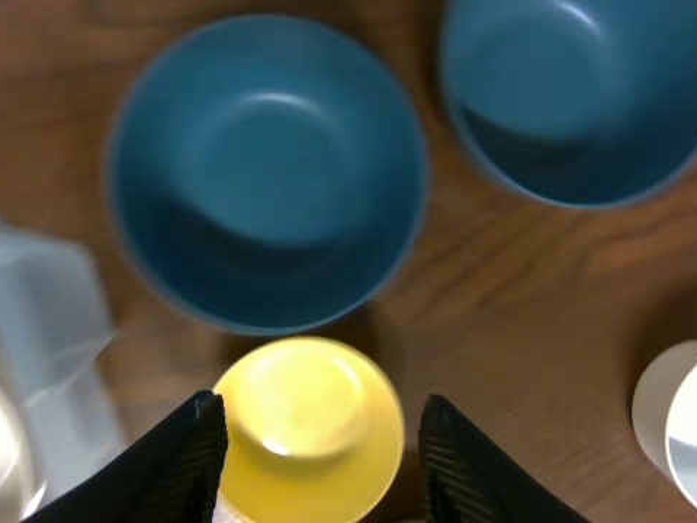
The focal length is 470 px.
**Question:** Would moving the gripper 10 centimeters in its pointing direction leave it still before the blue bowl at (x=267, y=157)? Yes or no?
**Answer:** yes

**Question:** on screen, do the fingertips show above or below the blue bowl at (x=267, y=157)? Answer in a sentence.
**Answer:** In the frame, the fingertips are below the blue bowl at (x=267, y=157).

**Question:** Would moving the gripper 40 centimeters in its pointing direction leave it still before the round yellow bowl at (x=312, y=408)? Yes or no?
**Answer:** no

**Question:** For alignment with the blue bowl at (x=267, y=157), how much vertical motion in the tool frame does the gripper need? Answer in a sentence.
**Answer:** Offset is 0.2 centimeters up.

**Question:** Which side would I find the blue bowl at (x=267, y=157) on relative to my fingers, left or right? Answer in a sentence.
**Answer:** Pretty sure it's left.

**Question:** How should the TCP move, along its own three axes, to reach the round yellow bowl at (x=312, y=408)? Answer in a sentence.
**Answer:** Go 0.4 centimeters left, 15.6 centimeters down and 18.0 centimeters forward.

